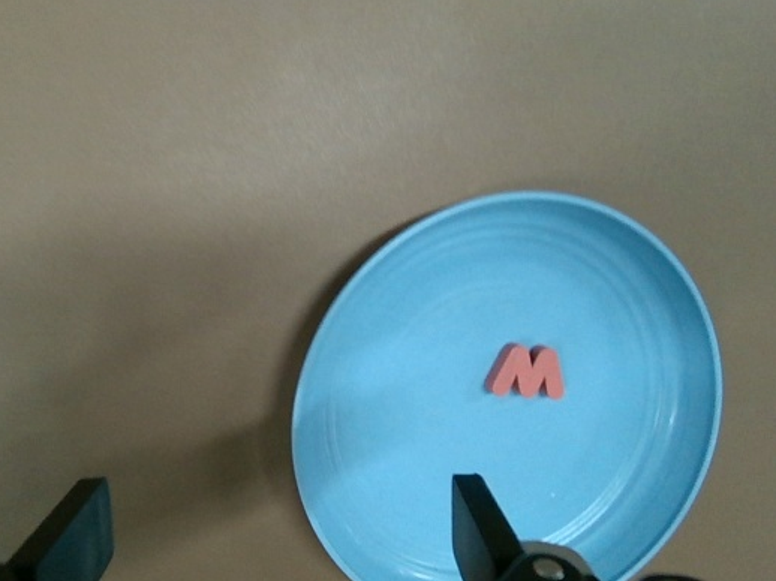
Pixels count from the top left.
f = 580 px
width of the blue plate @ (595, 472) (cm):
19
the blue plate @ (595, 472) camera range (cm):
28
